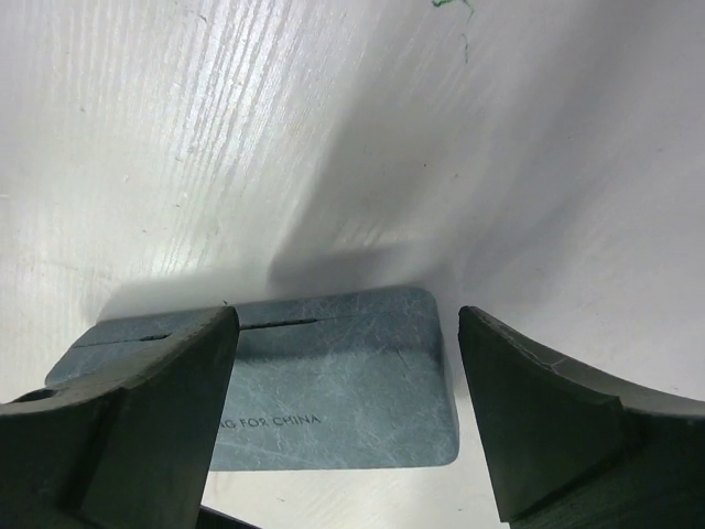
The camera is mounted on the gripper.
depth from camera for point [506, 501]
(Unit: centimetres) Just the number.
11

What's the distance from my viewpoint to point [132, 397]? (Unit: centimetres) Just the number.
8

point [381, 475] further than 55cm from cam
No

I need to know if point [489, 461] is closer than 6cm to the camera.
No

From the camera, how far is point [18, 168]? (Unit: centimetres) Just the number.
16

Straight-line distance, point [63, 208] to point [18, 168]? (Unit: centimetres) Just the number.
2

